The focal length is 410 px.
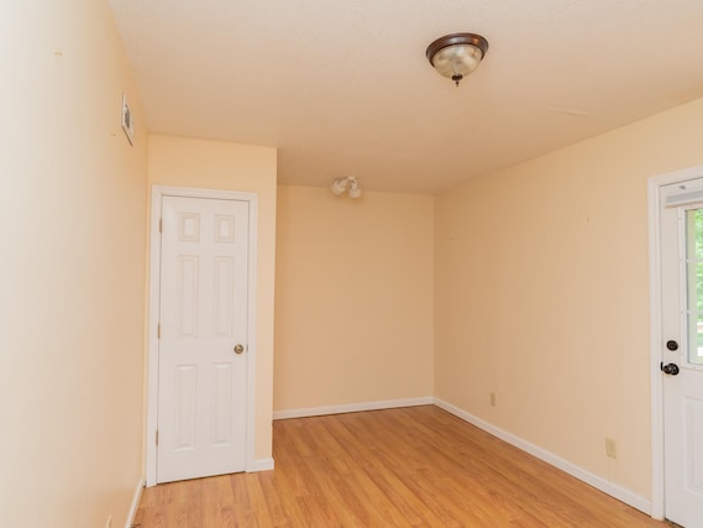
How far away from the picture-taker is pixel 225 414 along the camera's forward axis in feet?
10.3

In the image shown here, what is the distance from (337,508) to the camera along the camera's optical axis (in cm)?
264

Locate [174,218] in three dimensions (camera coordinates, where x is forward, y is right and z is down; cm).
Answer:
(306, -131, -34)

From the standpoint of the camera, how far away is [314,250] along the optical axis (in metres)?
4.62

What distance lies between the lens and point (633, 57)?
1.95 metres

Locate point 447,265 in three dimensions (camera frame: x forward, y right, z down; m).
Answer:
(4.81, 1.12, 0.01)

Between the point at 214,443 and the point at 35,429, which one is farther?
the point at 214,443

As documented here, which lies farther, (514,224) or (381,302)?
(381,302)

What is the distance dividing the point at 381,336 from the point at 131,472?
2930 mm

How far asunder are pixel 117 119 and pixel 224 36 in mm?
617

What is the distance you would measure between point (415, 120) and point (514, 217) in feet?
5.14

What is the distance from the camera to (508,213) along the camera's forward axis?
3.85 metres

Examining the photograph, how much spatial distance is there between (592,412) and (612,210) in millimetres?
1446

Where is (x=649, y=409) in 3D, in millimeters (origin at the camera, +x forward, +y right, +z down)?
(2616, 1886, 923)

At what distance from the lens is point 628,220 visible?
9.09 ft

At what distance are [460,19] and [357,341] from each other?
3.66 metres

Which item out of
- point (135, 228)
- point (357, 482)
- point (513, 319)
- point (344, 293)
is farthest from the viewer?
point (344, 293)

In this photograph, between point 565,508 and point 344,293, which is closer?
point 565,508

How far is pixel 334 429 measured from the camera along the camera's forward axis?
4.09 m

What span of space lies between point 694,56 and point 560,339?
2.06 metres

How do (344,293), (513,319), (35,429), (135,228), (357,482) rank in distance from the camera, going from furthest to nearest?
1. (344,293)
2. (513,319)
3. (357,482)
4. (135,228)
5. (35,429)

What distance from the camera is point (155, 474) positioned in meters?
2.94

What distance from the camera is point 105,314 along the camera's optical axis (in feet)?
5.89
